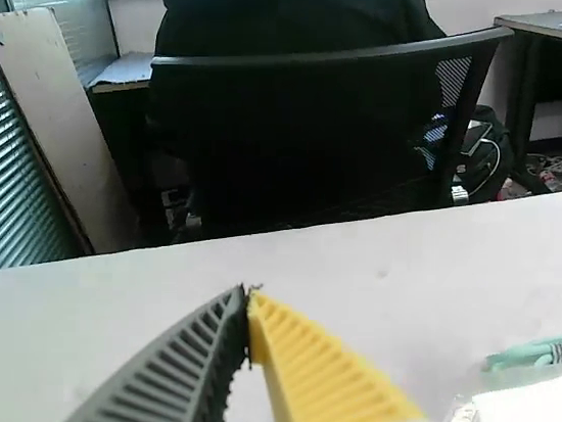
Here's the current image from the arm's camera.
From the lens, the black chair seen at (x=307, y=134) is about 68.8cm away.
The camera is separated from pixel (x=454, y=225) by 49.1cm.
The 3D distance between pixel (x=454, y=225) and the black chair seen at (x=307, y=134) comes to 27.7cm.
The distance from pixel (x=545, y=89) to pixel (x=107, y=270) is 219.4cm.
The estimated depth of pixel (x=282, y=172) from the camera is 74.1cm.
